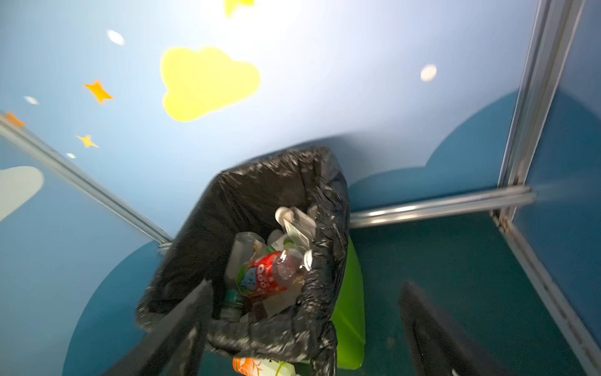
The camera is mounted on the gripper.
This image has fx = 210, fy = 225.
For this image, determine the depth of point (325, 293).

Around 0.226 meters.

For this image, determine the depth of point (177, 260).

Around 0.366 meters.

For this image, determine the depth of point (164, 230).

Around 0.863 meters.

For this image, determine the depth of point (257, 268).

Around 0.397 meters.

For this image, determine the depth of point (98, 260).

Around 0.704 meters.

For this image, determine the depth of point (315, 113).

Around 0.454 meters.

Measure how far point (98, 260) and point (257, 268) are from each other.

Best guess: 0.680 meters.

